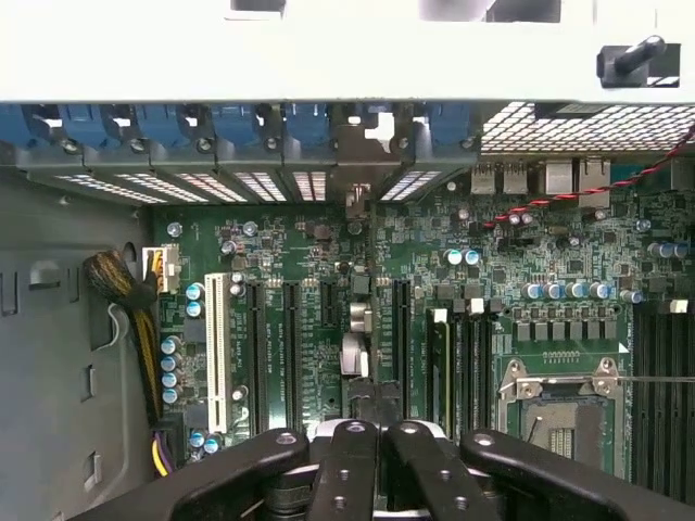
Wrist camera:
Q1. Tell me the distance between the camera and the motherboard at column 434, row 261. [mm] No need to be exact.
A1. 244

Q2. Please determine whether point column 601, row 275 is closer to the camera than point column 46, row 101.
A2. no

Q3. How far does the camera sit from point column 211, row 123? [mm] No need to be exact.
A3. 127

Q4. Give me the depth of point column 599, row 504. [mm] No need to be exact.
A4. 78

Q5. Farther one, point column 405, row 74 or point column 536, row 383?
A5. point column 536, row 383

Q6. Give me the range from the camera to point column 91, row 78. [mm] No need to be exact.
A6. 88

